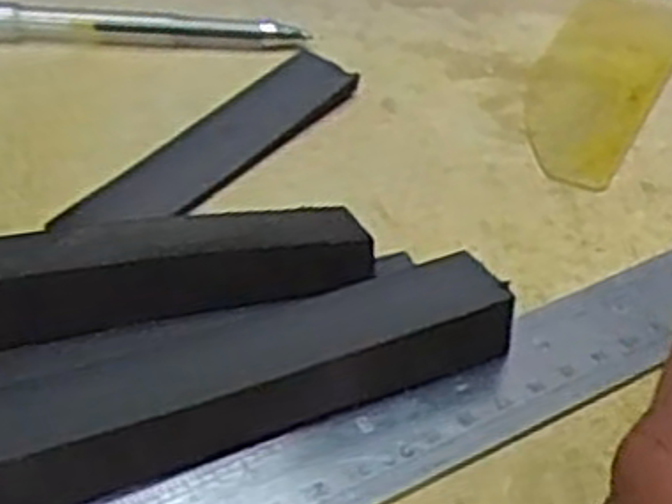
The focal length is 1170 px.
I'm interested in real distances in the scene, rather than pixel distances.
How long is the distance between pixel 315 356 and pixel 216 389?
23 mm

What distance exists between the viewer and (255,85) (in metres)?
0.361

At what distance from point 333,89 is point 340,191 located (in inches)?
1.80

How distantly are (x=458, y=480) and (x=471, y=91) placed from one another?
0.547ft

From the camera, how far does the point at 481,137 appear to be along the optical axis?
355 mm

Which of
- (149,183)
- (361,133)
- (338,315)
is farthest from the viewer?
(361,133)

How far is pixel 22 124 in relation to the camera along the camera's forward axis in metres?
0.349

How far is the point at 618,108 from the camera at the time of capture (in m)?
0.373

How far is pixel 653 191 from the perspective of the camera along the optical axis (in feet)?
1.098

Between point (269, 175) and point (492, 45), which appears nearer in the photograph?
point (269, 175)

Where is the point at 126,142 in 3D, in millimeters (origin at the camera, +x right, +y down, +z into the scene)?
(-61, -32, 345)

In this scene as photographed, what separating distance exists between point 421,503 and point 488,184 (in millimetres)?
121

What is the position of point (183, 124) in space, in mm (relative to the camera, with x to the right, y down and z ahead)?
(-46, -38, 353)

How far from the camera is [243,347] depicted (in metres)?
0.250

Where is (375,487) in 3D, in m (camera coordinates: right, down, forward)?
(0.008, 0.049, 0.243)

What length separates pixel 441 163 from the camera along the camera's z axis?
34.5 cm

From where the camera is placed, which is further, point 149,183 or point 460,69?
point 460,69

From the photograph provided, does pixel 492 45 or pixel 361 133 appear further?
pixel 492 45

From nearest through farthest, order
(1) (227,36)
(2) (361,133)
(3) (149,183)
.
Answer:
1. (3) (149,183)
2. (2) (361,133)
3. (1) (227,36)

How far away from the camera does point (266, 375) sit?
9.51 inches

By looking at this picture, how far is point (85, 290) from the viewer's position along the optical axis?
10.31 inches

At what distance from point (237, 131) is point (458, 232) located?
2.87 inches

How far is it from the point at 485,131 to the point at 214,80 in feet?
0.286
